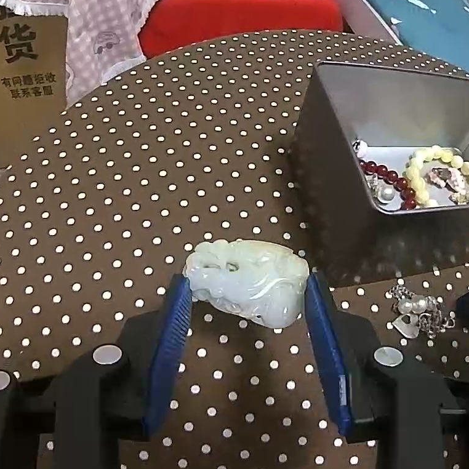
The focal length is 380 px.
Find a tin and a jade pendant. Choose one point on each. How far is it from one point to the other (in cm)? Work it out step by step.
Tin: pixel (459, 220), depth ≈ 15.0 cm
Jade pendant: pixel (248, 277), depth ≈ 12.4 cm
Difference across the image ≈ 9.4 cm
Depth difference = 15.0 − 12.4 = 2.6 cm
Total distance = √(difference across the image² + depth difference²) = √(9.4² + 2.6²) = 9.8 cm
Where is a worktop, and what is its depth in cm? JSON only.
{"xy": [127, 196], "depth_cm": 20.4}
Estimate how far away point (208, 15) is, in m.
1.16
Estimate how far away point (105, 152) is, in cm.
22.0
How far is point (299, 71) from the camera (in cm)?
29.6
